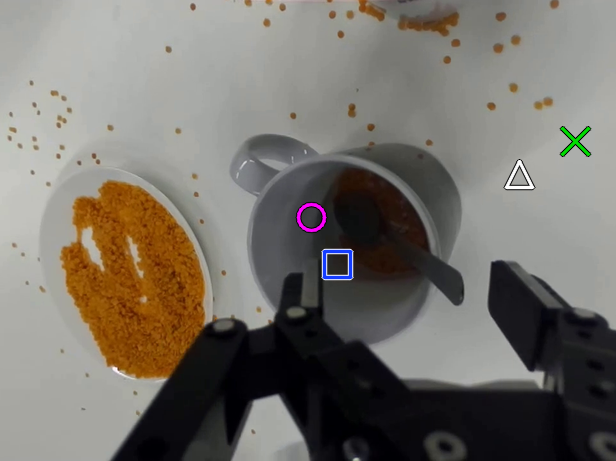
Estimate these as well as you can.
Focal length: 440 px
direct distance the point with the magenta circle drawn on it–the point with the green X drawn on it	147 mm
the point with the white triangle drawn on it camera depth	241 mm
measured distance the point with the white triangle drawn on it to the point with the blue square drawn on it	115 mm
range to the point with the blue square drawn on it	268 mm
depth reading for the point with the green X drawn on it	226 mm
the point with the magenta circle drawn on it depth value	256 mm
